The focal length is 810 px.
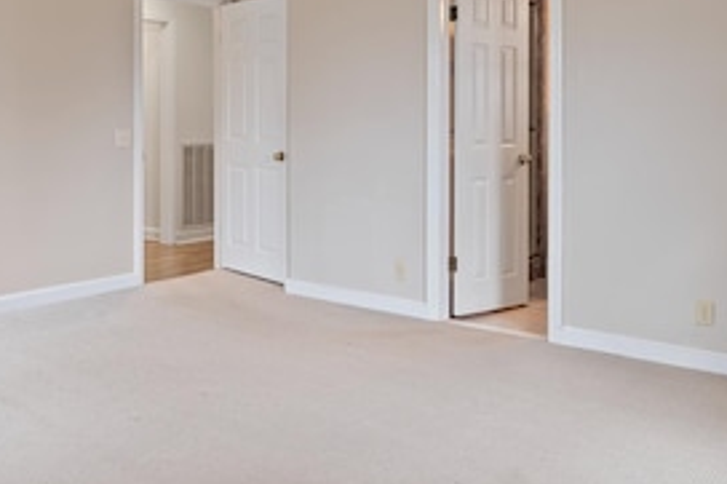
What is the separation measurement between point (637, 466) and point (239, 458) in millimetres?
1403

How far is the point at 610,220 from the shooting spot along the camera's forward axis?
444cm

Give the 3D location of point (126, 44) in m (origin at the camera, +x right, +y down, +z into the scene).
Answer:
(-1.67, -1.38, 5.36)

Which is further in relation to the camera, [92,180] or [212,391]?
[92,180]

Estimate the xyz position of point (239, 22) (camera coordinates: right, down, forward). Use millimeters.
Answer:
(-971, -1698, 6012)

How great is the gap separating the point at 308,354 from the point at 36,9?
2.74 metres

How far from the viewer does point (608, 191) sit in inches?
174

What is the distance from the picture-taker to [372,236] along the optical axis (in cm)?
525

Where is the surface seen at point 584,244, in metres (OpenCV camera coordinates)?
(1.13, -0.01, 4.52)

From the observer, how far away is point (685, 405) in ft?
12.4

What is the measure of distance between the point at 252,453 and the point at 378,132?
2608mm

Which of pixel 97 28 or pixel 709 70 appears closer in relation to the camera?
pixel 709 70

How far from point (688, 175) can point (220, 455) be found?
2.65 metres

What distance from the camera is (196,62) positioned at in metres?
7.54

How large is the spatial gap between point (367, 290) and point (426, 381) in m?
1.44

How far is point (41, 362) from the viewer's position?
12.8ft

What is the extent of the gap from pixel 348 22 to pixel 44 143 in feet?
6.99

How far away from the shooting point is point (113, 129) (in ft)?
17.6

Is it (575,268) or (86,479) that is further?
(575,268)

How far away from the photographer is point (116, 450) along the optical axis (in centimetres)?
297

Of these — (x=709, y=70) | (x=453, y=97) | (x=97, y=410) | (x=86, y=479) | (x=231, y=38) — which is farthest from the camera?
(x=231, y=38)

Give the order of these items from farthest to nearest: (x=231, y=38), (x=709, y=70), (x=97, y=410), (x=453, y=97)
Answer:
1. (x=231, y=38)
2. (x=453, y=97)
3. (x=709, y=70)
4. (x=97, y=410)

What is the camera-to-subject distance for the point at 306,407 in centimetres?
352
